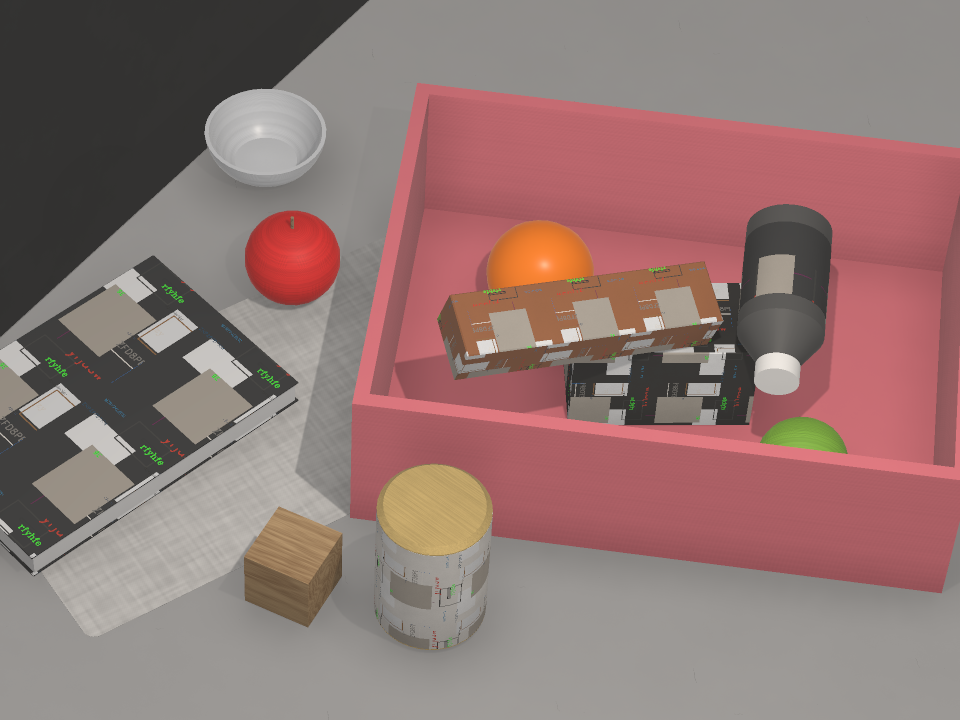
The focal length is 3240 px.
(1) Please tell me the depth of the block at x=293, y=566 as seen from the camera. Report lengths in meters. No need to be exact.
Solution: 2.1
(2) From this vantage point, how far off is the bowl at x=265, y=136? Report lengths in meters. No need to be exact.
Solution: 2.4
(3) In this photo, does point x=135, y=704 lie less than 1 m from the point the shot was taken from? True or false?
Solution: false
